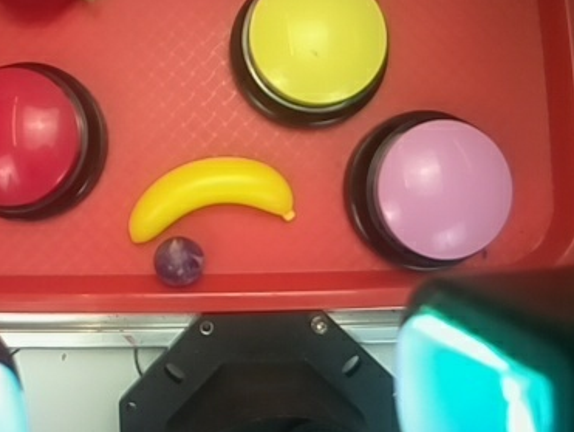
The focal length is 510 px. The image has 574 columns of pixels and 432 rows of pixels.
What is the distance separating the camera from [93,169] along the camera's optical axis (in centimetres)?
26.0

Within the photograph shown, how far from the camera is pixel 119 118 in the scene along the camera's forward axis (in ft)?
0.90

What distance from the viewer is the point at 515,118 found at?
309mm

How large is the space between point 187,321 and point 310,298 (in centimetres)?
6.8

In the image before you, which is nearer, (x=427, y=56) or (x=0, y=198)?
(x=0, y=198)

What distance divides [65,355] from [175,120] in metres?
0.14

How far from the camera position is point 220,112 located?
283 mm

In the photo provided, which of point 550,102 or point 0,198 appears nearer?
point 0,198

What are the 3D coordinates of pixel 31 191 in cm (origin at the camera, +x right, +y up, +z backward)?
(-12.4, 1.1, -23.7)

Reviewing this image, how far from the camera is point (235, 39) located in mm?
270

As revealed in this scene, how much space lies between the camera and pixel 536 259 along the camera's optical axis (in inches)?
12.15

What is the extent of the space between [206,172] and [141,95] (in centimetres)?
6.1

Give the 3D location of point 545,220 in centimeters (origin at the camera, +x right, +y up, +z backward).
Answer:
(15.0, -0.3, -31.2)

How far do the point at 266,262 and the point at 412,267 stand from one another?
0.08 metres

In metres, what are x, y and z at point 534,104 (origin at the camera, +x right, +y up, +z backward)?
(0.146, 0.065, -0.310)

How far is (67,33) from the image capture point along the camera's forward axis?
0.27 metres

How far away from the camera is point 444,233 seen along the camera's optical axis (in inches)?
10.43

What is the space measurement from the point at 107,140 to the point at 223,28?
0.09m

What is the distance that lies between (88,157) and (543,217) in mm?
259

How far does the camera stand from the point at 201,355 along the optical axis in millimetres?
266
